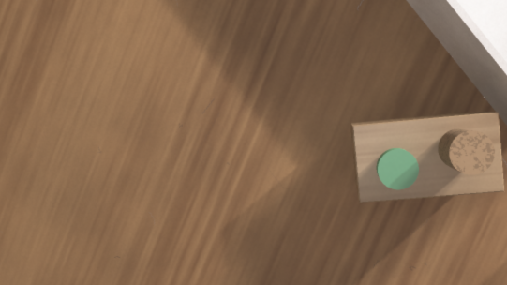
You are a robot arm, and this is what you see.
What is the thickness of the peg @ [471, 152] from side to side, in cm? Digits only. 1.8
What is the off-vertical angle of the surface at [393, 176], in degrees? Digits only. 90
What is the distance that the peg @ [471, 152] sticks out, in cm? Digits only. 2.2
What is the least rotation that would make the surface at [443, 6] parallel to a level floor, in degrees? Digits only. 90
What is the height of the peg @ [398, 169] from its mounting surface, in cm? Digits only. 0.7
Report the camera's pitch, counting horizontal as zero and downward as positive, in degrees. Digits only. 79
